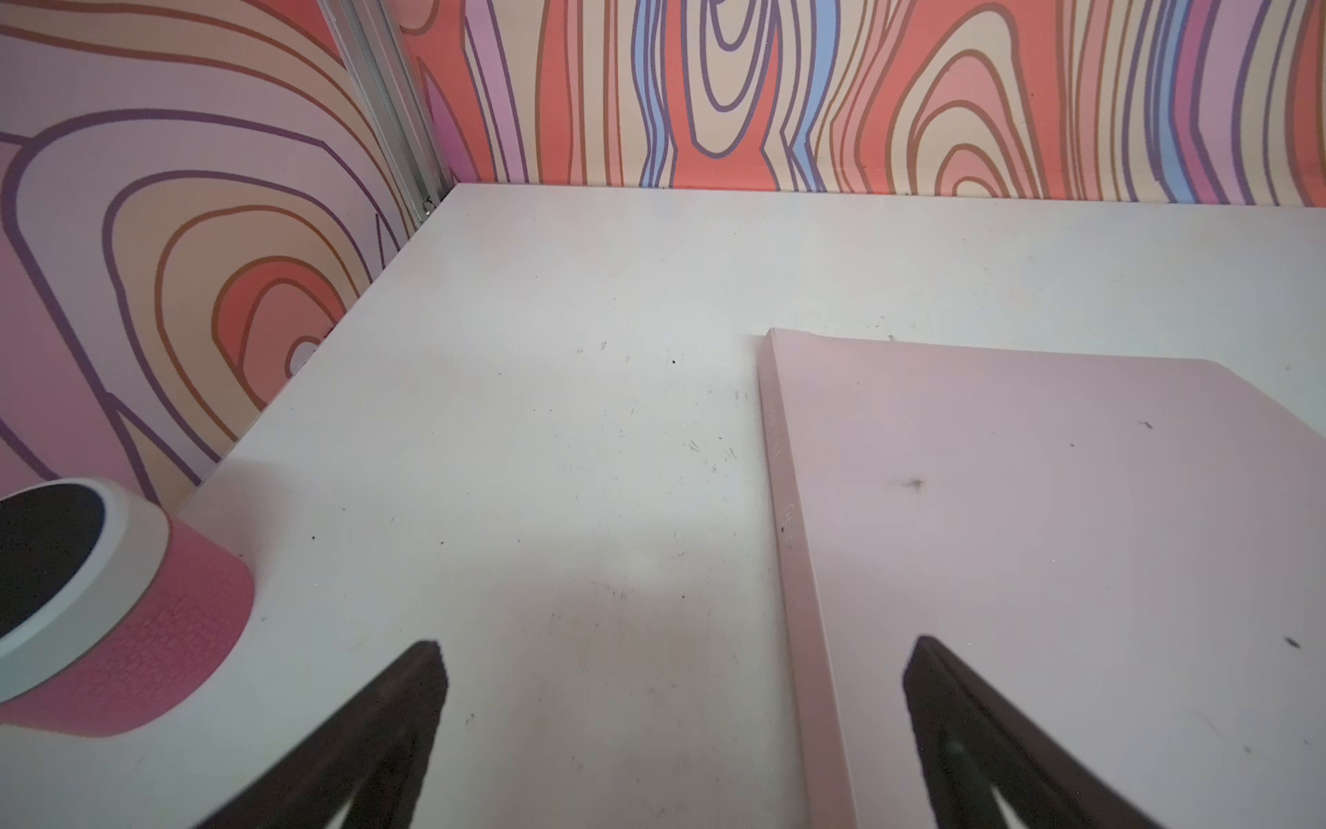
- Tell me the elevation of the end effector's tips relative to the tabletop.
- To bring its tips level with the tabletop, the hand must descend 73 mm.
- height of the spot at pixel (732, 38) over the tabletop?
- Relative to the tabletop, the height of the spot at pixel (732, 38) is 86 mm.
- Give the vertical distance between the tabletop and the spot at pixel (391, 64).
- Measured up from the tabletop, the spot at pixel (391, 64) is at 79 mm.
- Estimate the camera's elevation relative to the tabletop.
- The lens's height over the tabletop is 177 mm.
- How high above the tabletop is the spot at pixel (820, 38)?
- Relative to the tabletop, the height of the spot at pixel (820, 38) is 86 mm.
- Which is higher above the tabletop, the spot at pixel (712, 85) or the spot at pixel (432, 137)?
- Of the spot at pixel (712, 85) and the spot at pixel (432, 137), the spot at pixel (712, 85) is higher.
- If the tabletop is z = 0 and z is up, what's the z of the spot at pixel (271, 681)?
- Relative to the tabletop, the height of the spot at pixel (271, 681) is 0 mm.
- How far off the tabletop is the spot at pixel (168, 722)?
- Relative to the tabletop, the height of the spot at pixel (168, 722) is 0 mm.
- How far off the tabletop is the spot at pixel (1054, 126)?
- Relative to the tabletop, the height of the spot at pixel (1054, 126) is 34 mm.
